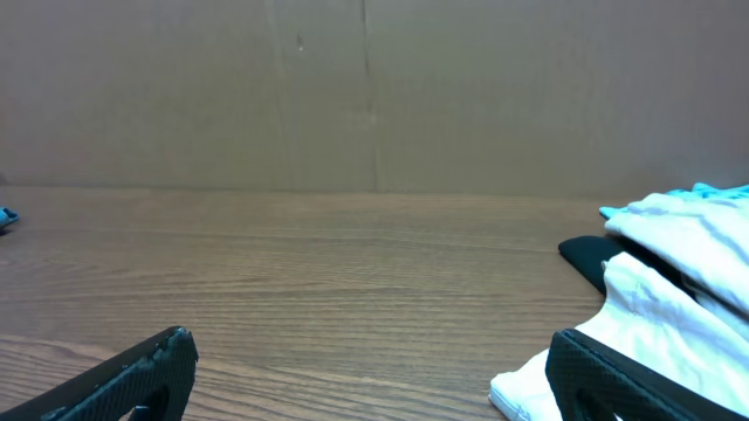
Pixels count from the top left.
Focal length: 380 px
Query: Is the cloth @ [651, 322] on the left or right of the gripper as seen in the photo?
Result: right
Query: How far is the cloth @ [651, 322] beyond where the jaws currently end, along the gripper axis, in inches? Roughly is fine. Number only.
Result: 7
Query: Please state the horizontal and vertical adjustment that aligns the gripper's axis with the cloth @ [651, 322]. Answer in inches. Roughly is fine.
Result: right: 9, down: 5
